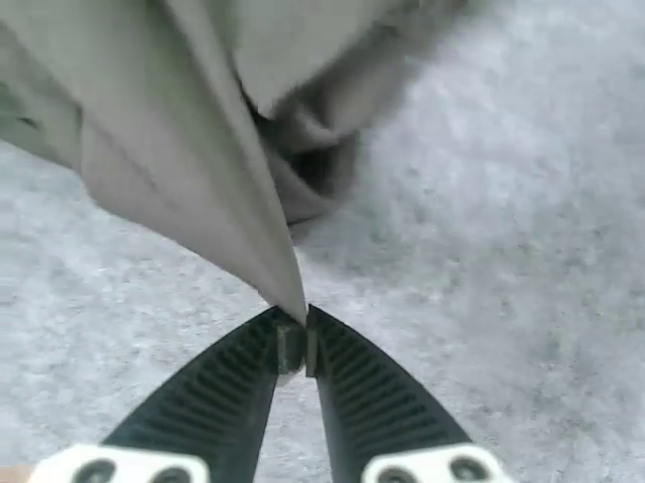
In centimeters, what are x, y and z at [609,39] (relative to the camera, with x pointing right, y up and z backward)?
(9.4, 6.9, -15.4)

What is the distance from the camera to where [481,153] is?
16.9 centimetres

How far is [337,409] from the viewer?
9.7cm

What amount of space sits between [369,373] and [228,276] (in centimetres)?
10.1

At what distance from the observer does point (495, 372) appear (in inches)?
8.19

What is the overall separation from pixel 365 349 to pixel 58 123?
12.9 cm

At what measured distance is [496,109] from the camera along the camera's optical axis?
0.163 metres

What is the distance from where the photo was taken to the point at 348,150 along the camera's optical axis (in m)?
0.162

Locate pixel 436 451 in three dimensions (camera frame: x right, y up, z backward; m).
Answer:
(0.018, -0.036, -0.078)

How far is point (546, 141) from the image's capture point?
0.550 feet

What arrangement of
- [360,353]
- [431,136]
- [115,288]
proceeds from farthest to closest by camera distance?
[115,288], [431,136], [360,353]

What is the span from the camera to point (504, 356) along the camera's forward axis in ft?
0.671

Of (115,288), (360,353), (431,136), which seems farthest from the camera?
(115,288)

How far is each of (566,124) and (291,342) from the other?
126 mm

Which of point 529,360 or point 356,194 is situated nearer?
point 356,194

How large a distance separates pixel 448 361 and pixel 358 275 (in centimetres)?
6.0

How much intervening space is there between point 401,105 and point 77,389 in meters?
0.190

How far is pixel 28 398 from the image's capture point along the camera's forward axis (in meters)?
0.209

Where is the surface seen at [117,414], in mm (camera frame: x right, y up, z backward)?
(-101, -82, -216)

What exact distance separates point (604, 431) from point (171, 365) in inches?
8.26

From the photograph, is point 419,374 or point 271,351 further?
point 419,374

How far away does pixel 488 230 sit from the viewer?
7.12 inches
